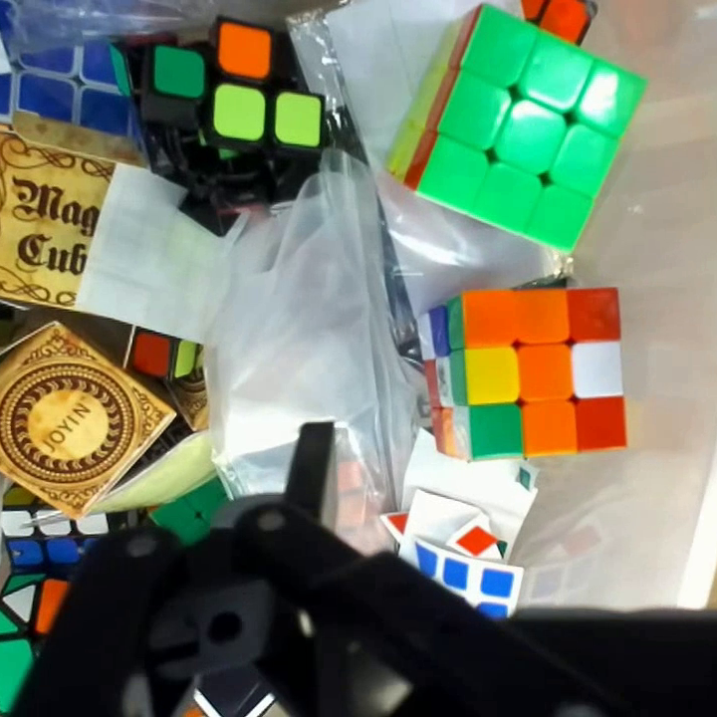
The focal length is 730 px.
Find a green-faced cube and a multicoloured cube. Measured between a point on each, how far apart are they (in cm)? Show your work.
Green-faced cube: at (173, 88), depth ~ 21.7 cm
Multicoloured cube: at (523, 108), depth ~ 21.2 cm
Difference across the image ~ 10.3 cm
Depth difference = 21.7 - 21.2 = 0.5 cm
Distance = sqrt(difference across the image**2 + depth difference**2) = sqrt(10.3**2 + 0.5**2) = 10.3 cm
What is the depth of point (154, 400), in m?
0.29
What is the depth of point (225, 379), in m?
0.27
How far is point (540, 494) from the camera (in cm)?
35.9
